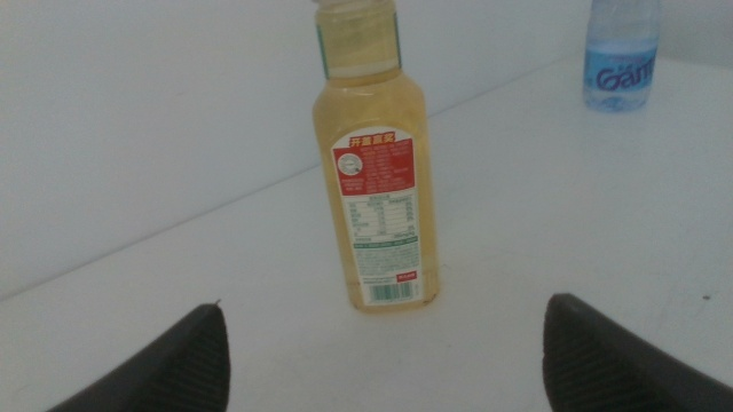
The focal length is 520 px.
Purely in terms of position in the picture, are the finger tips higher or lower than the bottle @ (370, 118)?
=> Lower.
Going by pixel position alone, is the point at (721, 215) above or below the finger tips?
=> Above.
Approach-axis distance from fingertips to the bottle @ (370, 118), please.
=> 149 millimeters.
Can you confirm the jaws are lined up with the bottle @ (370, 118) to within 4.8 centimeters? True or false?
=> True.
